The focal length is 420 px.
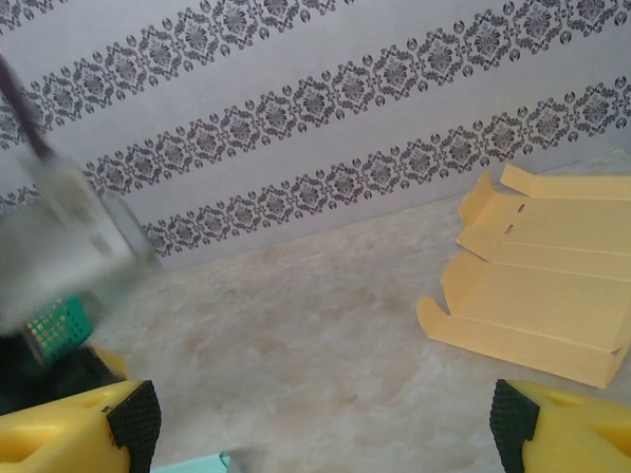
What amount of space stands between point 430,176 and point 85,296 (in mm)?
714

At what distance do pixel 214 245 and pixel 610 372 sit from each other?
23.62 inches

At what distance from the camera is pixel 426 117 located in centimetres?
58.3

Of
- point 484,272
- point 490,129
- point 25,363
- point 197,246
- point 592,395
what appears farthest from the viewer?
point 197,246

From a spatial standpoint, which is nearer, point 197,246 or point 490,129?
point 490,129

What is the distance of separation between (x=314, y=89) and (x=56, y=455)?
1.884 feet

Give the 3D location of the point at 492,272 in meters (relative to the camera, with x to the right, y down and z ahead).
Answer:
(0.199, 0.041, 0.462)

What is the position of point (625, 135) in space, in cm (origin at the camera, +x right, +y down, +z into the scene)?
(42.5, -13.9, 55.9)

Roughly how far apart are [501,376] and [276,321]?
28.2cm

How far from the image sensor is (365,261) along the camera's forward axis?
57.8cm

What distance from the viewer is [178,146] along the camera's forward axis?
65.4 cm

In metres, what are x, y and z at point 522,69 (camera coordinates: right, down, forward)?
(0.270, -0.218, 0.535)

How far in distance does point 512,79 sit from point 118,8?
53.2cm

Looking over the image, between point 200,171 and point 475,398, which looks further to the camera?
point 200,171

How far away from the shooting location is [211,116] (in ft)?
2.044

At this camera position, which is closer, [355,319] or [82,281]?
[82,281]

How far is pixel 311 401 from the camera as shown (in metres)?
0.409

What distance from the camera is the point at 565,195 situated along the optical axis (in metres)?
0.523

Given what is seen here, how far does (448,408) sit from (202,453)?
24.2cm

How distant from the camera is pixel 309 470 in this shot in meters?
0.348

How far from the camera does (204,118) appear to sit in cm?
62.5

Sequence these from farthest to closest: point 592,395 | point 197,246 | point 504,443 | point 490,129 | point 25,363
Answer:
point 197,246
point 490,129
point 592,395
point 25,363
point 504,443

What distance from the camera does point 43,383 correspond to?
0.203 metres
